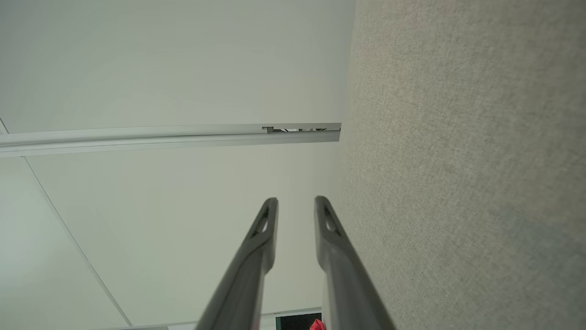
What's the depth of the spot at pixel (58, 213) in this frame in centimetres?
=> 67.0
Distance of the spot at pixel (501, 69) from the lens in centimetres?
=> 11.9
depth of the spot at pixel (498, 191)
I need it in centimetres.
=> 12.2
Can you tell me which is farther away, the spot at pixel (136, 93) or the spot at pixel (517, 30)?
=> spot at pixel (136, 93)
